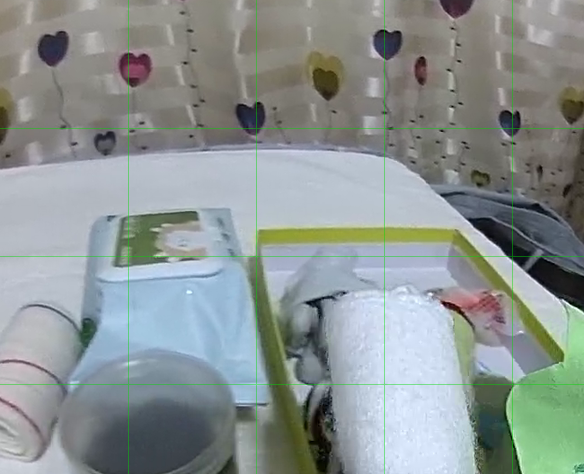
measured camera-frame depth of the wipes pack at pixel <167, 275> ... 10.2 inches
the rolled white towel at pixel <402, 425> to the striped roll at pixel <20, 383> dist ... 7.6 inches
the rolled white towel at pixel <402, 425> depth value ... 4.3 inches
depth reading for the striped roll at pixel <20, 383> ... 9.0 inches
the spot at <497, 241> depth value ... 28.8 inches
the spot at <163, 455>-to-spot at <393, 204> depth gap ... 13.8 inches
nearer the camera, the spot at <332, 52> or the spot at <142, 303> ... the spot at <142, 303>
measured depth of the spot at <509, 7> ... 31.9 inches
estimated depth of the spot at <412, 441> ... 4.1 inches
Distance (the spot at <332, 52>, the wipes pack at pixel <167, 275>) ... 24.3 inches
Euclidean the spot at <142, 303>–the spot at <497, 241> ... 23.6 inches
